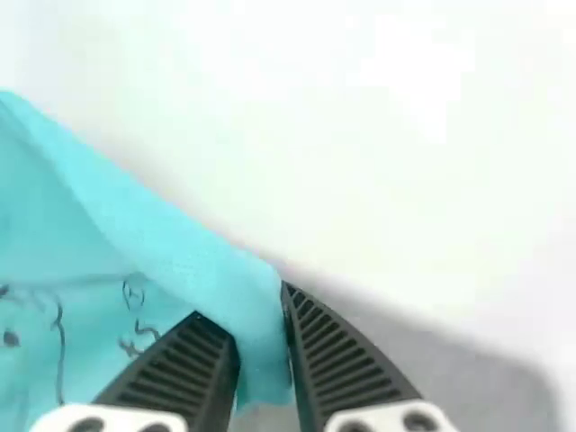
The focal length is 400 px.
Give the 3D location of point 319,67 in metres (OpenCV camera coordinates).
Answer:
(0.020, -0.123, 0.337)

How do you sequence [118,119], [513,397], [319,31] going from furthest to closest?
[513,397]
[118,119]
[319,31]

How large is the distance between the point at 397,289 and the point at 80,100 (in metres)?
0.379

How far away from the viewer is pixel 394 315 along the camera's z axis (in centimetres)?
46.1

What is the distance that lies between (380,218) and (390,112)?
116mm

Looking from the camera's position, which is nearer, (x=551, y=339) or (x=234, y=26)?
(x=234, y=26)

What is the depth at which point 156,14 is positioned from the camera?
1.138 feet

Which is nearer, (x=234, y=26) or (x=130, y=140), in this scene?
(x=234, y=26)

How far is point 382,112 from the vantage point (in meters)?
0.346

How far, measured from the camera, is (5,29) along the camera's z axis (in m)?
0.374

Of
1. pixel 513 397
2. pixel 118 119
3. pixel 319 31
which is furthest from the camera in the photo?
pixel 513 397

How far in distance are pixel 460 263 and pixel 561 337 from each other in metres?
0.156

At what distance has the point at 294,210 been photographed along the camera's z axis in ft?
1.402

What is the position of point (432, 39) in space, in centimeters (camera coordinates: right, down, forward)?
(10.5, -13.7, 31.4)

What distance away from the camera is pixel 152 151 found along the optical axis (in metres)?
0.414

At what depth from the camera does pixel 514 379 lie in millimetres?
477

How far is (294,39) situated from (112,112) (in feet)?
0.623

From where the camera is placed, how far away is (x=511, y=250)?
409 mm

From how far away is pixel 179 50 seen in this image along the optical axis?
35.3 cm

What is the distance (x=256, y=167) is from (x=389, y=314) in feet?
0.729

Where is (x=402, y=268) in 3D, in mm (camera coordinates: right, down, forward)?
(116, 57, 444)

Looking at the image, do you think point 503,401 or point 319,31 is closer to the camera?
point 319,31
